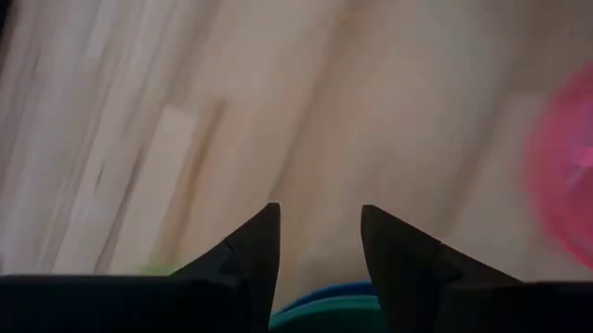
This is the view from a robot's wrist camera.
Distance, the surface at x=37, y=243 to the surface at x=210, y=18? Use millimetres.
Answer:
314mm
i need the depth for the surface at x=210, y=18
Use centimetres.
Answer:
27.3cm
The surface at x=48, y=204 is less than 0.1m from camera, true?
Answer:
no
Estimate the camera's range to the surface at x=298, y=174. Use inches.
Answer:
9.9in
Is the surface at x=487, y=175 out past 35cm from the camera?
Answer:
no
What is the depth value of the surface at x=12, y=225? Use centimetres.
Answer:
34.9cm
